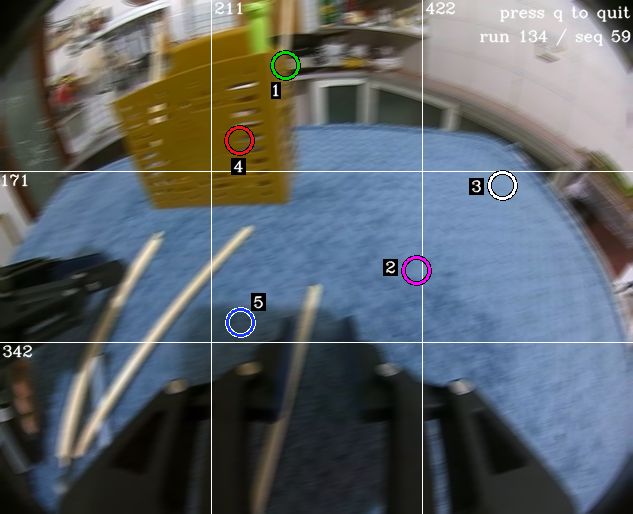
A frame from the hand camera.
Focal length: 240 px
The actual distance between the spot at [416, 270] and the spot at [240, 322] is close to 119mm.
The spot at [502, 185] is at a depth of 237mm.
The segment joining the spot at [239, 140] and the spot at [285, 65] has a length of 75mm.
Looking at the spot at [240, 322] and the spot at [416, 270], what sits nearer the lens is the spot at [240, 322].
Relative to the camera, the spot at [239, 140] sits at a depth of 165mm.
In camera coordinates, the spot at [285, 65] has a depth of 149mm.
